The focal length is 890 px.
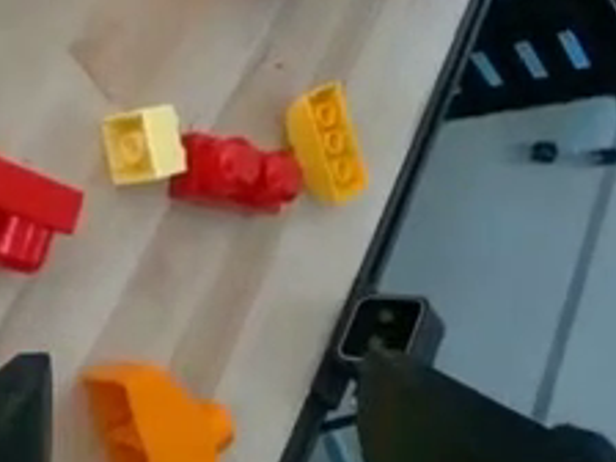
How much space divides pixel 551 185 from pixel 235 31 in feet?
7.214

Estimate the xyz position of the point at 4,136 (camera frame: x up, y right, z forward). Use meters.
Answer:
(0.041, -0.130, 0.366)

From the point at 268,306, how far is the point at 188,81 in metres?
0.128

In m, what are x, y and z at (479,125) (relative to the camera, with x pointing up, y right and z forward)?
(0.262, 0.407, 2.314)

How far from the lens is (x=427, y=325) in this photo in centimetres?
50.1

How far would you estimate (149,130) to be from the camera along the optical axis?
0.389m

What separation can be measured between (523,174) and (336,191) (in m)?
2.028

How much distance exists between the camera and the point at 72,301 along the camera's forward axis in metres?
0.388

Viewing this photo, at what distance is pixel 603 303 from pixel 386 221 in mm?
2321

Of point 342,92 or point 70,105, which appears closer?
point 70,105

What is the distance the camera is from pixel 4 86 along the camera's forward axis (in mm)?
367

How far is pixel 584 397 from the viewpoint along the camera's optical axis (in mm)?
2622

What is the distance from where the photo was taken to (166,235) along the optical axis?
0.434 meters

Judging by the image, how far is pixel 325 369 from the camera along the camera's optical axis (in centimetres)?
51.5

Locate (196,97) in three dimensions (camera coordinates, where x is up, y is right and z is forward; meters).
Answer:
(0.069, -0.058, 0.455)

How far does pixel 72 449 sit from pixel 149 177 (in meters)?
0.126

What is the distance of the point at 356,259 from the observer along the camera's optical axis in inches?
21.56

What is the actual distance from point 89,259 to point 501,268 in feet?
6.652

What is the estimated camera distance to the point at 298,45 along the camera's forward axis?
52.0 centimetres
